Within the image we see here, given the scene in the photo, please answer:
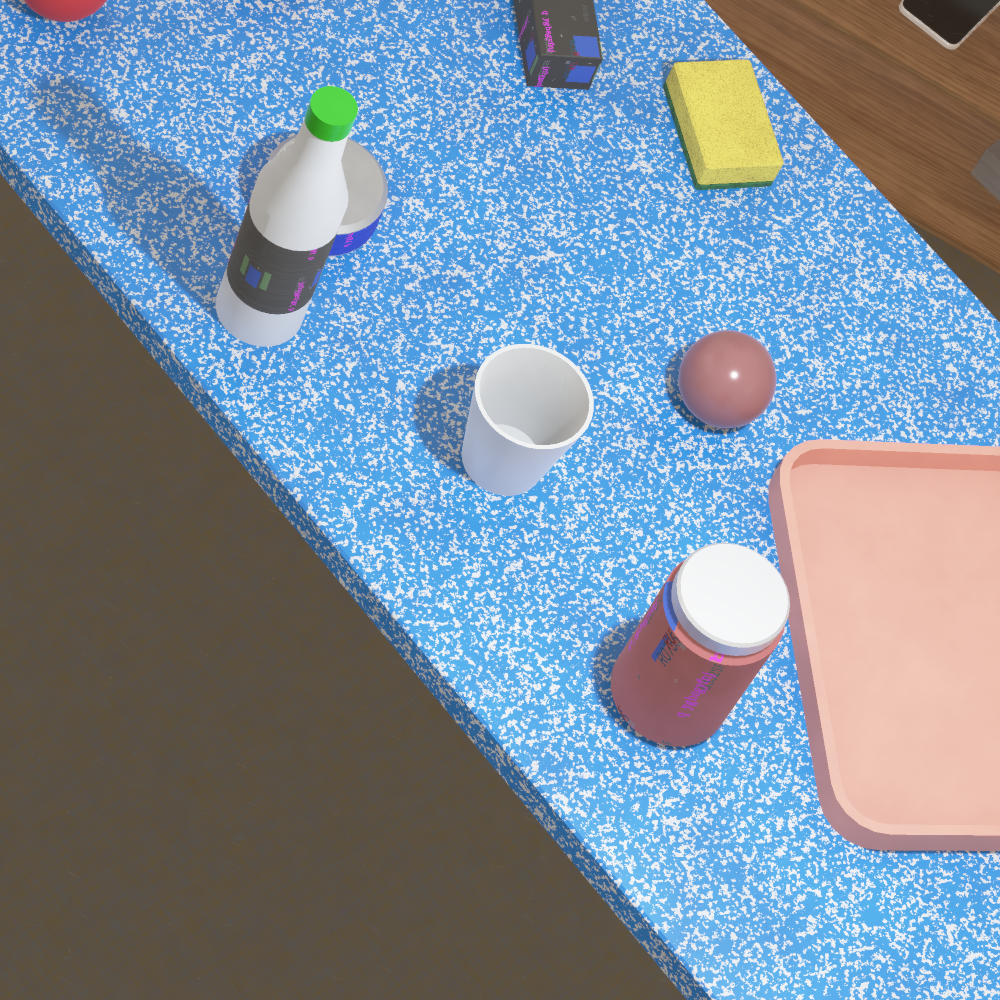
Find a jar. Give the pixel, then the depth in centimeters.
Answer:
(700, 644), 212.2 centimeters

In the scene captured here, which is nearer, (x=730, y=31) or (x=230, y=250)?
(x=230, y=250)

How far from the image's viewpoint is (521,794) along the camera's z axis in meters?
2.207

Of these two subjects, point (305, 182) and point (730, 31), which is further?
point (730, 31)

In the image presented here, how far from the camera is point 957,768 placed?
227.2 centimetres

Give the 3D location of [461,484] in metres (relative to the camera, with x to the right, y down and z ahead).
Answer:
(-0.026, -0.010, 2.286)

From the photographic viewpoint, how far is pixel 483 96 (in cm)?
245.5

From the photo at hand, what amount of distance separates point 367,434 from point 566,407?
13.3 centimetres

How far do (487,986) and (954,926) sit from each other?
1.007 metres

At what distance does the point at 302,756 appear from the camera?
3228 mm

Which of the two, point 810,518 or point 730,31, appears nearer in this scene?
point 810,518

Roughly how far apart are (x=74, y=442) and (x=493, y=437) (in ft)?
3.877

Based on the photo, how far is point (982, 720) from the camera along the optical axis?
2.296 m

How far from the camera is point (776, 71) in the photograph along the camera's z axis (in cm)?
378.9

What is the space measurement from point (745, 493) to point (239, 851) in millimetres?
972

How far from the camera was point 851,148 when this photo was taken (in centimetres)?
376.2

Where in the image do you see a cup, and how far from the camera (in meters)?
[523,417], 2.306 meters

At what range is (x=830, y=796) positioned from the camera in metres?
2.219

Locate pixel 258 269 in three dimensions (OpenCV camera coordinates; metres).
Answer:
(-0.156, -0.149, 2.230)
